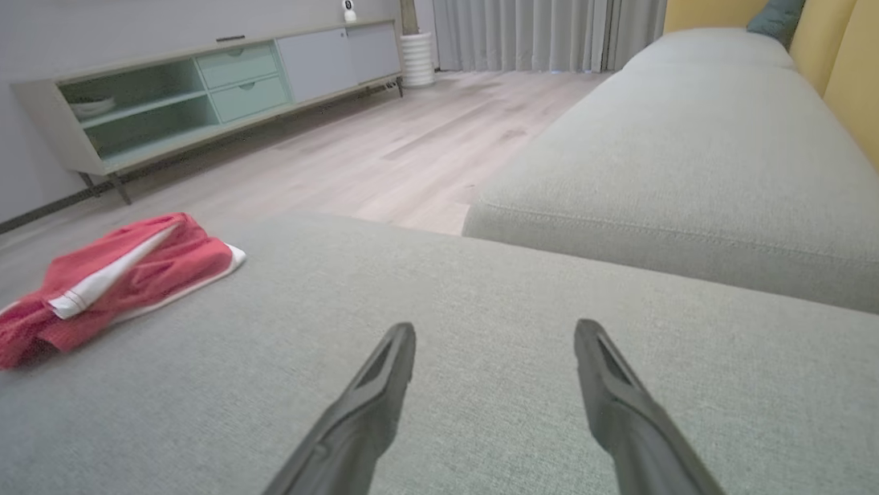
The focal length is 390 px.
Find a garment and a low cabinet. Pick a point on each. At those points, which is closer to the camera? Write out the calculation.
Garment: pixel (111, 291), depth: about 31.5 cm
Low cabinet: pixel (208, 94), depth: about 180.1 cm
Depths: 31.5 < 180.1
Closer to the camera: garment
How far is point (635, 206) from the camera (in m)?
0.488
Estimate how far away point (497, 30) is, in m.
3.417
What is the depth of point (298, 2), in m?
2.436
